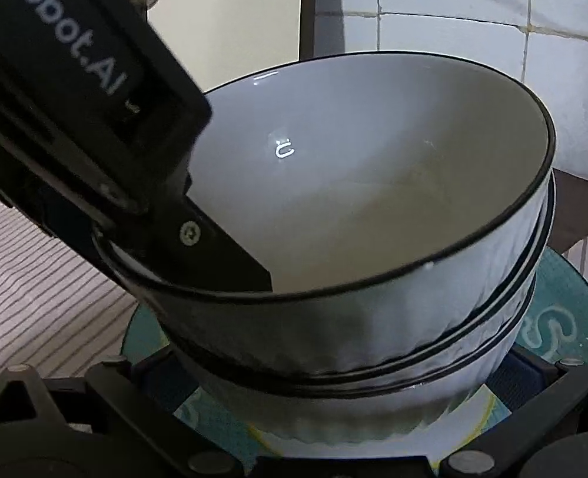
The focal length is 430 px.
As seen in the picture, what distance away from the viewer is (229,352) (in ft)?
0.239

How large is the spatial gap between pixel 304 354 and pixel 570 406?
0.049m

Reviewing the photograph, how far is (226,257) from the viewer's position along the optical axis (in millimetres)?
92

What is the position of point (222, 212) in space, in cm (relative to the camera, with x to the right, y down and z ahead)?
(-2.2, -0.8, 13.6)

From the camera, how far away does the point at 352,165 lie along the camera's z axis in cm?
14.2

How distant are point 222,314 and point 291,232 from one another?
76 mm

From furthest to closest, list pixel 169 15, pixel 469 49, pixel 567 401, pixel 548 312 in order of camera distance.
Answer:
pixel 169 15 → pixel 469 49 → pixel 548 312 → pixel 567 401

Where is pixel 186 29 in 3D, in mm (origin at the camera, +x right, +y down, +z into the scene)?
(-137, -257, 489)

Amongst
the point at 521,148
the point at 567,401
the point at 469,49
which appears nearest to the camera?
the point at 567,401

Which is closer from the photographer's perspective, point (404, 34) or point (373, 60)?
point (373, 60)

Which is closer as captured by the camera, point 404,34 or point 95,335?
point 95,335

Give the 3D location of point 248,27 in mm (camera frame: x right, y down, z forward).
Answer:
(-53, -227, 434)

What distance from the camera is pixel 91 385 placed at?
3.01 inches

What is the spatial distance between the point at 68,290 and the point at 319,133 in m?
0.207

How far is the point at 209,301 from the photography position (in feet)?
0.207

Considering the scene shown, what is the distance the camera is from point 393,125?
0.136m

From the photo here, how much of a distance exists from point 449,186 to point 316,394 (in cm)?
7.9

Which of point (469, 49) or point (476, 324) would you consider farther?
point (469, 49)

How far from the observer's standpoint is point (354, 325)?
0.062 meters

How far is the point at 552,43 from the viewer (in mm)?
311

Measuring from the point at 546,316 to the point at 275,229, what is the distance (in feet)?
0.403

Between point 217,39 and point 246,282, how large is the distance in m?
0.449

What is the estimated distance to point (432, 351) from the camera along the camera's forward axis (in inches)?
2.76
